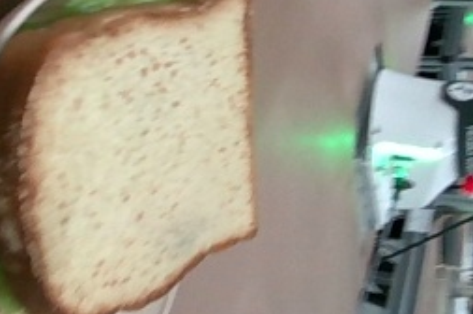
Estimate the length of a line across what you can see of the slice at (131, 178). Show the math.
True span ~ 11.4 cm
Opposite edges: (105, 11), (151, 299)
Apparent span = sqrt((151 - 105)**2 + (299 - 11)**2) = 292 px
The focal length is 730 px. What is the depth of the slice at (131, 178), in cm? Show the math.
Depth = focal length * true span / apparent span = 730 * 11.4 / 292 = 28.5 cm
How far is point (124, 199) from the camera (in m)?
0.273
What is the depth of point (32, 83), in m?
0.230
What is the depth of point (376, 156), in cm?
95.8
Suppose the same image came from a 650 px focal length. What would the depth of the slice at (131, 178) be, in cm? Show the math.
Depth = focal length * true span / apparent span = 650 * 11.4 / 292 = 25.4 cm
